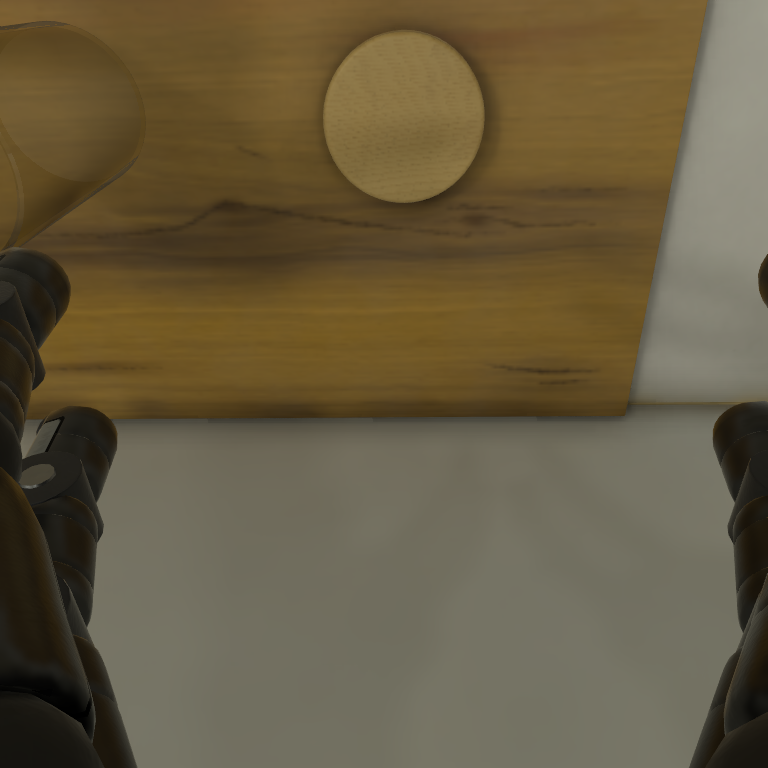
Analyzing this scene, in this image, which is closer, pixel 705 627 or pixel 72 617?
pixel 72 617

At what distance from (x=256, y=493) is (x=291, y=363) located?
0.110 meters

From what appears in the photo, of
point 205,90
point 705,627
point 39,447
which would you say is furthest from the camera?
point 205,90

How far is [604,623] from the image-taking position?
375 mm

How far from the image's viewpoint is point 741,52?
1.362 feet

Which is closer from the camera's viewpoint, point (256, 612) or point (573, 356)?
point (256, 612)

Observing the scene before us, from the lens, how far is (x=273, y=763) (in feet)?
1.031

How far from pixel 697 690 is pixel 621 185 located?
1.021 ft

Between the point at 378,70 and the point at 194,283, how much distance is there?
20.7cm

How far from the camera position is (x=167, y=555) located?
43.0 cm

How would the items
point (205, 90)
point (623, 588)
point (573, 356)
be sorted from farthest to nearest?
point (573, 356) → point (205, 90) → point (623, 588)

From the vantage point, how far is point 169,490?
485 mm

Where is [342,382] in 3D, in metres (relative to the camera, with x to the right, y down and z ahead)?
(-0.034, -0.001, 0.536)

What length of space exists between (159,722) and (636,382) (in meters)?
0.427

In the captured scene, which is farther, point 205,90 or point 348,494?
point 348,494

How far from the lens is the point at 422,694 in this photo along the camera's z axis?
34.2cm

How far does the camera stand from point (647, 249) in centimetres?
46.7

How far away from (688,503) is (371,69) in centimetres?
35.4

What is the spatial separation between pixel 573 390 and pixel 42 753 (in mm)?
520

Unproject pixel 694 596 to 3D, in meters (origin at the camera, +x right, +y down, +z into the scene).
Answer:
(0.184, 0.126, 0.389)

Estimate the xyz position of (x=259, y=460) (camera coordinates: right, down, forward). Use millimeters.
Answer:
(-97, 60, 511)

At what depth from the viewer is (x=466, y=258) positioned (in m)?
0.475

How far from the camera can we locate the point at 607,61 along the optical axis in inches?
15.91
